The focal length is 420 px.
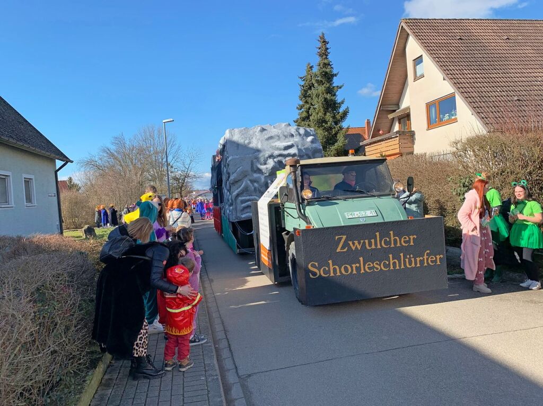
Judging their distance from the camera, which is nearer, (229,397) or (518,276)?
(229,397)

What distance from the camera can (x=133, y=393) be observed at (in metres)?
3.78

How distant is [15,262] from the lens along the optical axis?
446 centimetres

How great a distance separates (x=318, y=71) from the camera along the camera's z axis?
1287 inches

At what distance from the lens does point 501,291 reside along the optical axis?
6602mm

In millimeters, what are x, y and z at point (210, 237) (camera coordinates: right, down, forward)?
(-2692, 1552, 18484)

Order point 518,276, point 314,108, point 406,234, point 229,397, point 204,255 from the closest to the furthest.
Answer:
point 229,397
point 406,234
point 518,276
point 204,255
point 314,108

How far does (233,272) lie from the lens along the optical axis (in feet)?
32.0

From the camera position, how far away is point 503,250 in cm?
705

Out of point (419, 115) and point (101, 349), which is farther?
point (419, 115)

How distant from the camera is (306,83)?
112 feet

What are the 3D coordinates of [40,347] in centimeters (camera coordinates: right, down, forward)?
(-178, 112, 322)

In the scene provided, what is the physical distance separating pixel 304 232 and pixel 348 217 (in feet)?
2.61

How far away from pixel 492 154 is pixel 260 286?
5.49 m

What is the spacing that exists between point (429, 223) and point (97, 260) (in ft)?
15.7

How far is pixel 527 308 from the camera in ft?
18.5

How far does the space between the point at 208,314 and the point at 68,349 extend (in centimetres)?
295

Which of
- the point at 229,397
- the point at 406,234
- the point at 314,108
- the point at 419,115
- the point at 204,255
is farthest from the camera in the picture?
the point at 314,108

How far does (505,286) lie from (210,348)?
5.04 m

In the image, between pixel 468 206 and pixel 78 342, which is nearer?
pixel 78 342

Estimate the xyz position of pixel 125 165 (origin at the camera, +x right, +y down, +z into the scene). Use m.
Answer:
(-12.36, -3.20, 35.41)

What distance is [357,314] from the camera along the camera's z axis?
19.0 ft

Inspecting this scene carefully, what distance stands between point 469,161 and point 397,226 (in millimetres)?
4573
